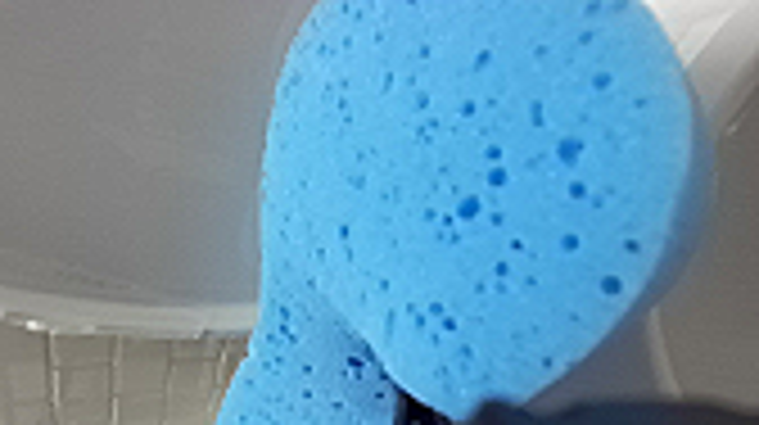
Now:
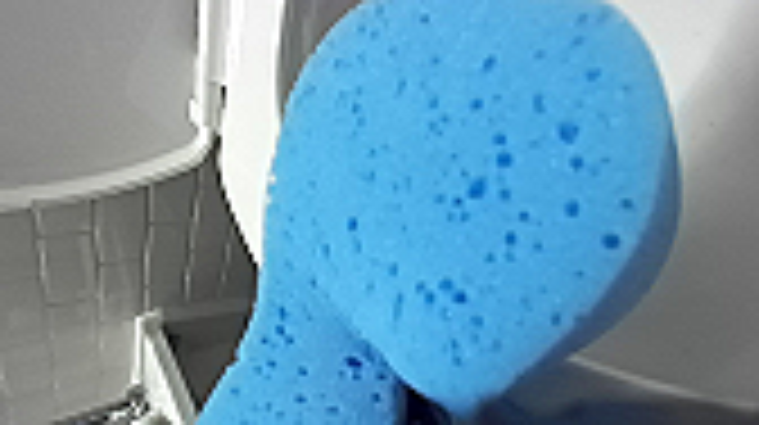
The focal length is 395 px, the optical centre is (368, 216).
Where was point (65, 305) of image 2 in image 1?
[190, 361]
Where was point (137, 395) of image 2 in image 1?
out of view
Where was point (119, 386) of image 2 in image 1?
out of view
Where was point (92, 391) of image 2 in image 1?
out of view
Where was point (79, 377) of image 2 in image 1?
out of view
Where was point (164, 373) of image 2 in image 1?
out of view
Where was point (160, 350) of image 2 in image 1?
out of view
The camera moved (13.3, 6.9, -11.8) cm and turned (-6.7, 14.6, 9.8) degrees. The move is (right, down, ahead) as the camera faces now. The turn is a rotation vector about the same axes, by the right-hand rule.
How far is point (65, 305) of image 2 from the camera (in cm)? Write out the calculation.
In image 1: (190, 361)
Lens distortion: small
Corrected for the turn = (190, 361) rotated by (6.7, -14.6, -9.8) degrees = (91, 368)
Disparity in y = 368 - 305 = 63 px
Pixels from centre = 368 - 216 = 152 px
Depth = (focal length · move down - pixels from centre · move ahead) / disparity = (395 · 6.9 - 152 · (-11.8)) / 63 = (2725.5 - (-1793.6)) / 63 = 4519.1 / 63 = 71.7 cm
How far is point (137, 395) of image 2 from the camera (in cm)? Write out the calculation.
In image 1: out of view, so can't triangulate
Estimated depth ≈ 84.6 cm
